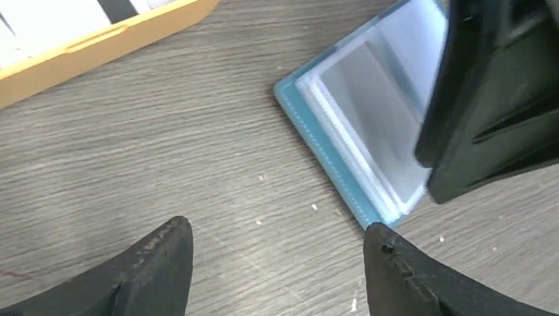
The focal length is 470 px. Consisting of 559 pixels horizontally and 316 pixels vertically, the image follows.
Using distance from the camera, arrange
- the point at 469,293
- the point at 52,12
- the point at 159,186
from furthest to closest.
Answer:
1. the point at 159,186
2. the point at 52,12
3. the point at 469,293

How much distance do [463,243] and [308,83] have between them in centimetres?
14.9

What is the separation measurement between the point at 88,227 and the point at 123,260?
0.102 m

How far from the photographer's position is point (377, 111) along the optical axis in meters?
0.269

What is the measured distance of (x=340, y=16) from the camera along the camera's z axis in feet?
0.945

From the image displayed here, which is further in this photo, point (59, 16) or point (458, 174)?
point (458, 174)

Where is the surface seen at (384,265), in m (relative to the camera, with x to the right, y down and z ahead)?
(0.026, 0.027, 0.116)

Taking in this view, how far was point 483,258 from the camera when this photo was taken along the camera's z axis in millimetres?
306

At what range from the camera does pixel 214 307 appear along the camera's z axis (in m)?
0.216

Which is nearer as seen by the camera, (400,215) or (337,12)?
(400,215)

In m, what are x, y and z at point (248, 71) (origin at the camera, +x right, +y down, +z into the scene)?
(-0.016, -0.045, 0.250)

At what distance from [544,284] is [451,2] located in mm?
224

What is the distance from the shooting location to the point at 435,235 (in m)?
0.290

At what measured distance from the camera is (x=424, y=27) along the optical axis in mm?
307

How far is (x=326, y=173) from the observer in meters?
0.260

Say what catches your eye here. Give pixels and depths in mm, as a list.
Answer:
- orange oval tray (95, 36): 173 mm
- card holder (367, 117): 265 mm

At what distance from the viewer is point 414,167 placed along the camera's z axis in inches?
10.83

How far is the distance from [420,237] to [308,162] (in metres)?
0.087
